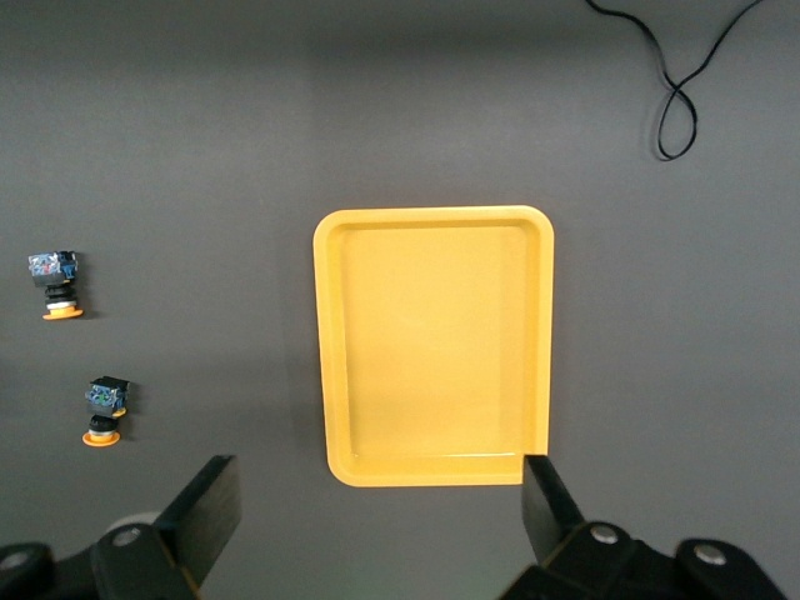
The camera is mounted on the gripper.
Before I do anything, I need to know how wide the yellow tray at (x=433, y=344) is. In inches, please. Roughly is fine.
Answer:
It measures about 10 in.
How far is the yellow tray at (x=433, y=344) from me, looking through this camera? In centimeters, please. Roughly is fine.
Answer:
It's roughly 58 cm from the lens.
